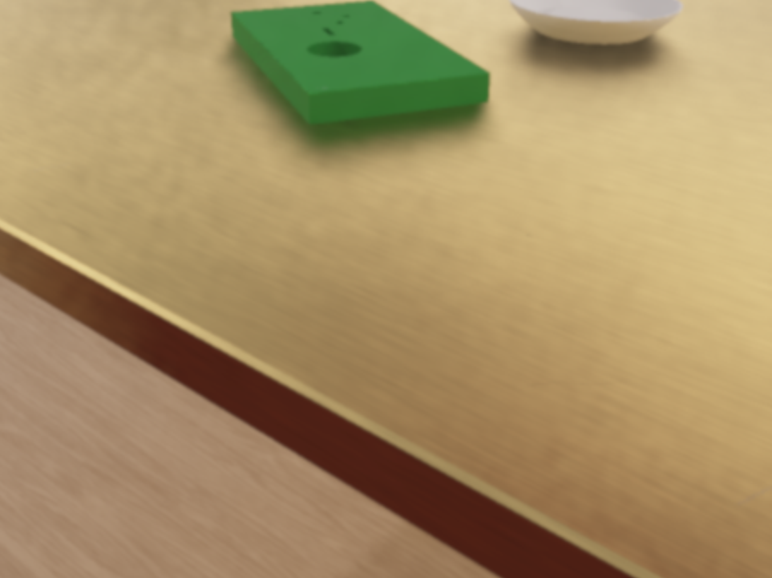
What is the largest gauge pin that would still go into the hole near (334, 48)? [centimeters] 3 cm.
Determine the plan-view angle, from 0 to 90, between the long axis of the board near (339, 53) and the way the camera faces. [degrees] 22°.
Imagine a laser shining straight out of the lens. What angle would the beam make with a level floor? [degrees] 31°.
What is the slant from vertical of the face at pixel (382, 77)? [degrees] 88°.
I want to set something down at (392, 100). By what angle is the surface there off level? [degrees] 90°.
